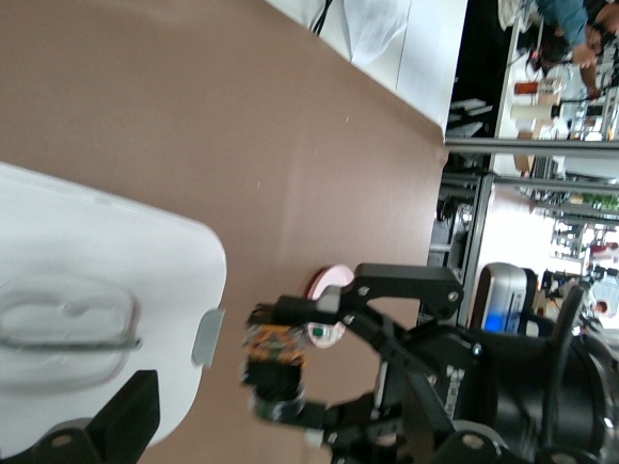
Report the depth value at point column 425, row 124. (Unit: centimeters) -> 117.7 cm
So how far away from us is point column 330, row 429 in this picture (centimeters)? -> 25.2 cm
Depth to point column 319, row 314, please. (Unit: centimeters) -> 25.1 cm
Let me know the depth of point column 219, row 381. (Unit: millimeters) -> 689 mm
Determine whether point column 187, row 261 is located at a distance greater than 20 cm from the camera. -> Yes
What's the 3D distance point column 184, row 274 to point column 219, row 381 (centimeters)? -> 34.6 cm
